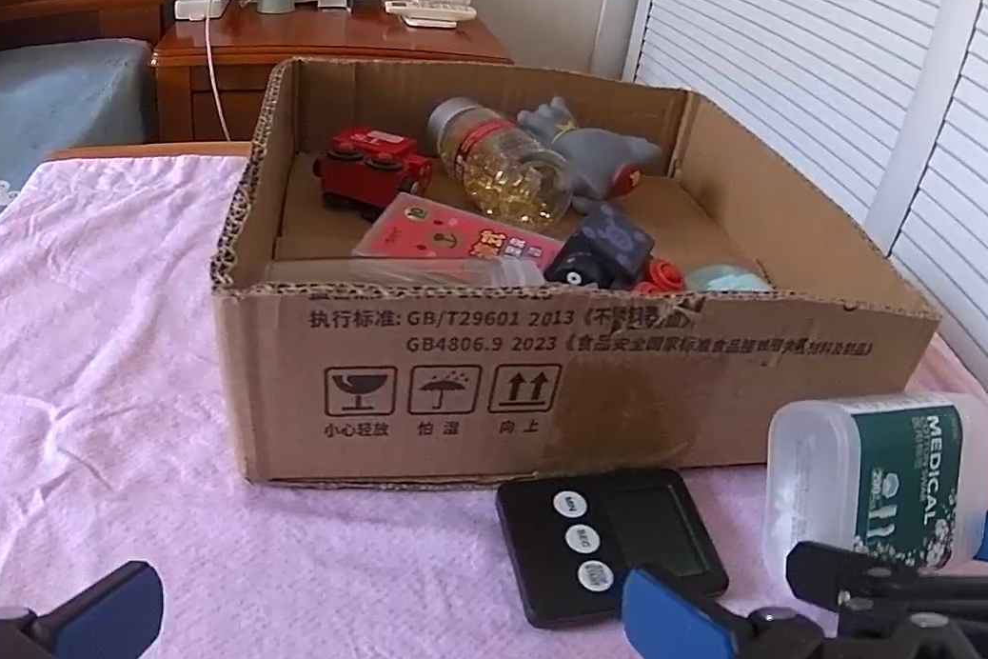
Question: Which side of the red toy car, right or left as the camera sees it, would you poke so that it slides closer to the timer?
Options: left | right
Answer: left

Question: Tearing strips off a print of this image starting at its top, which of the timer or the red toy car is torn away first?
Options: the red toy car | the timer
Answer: the red toy car

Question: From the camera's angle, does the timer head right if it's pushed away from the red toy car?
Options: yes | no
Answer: yes

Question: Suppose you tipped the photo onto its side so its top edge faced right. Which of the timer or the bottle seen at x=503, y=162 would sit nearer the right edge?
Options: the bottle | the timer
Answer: the bottle

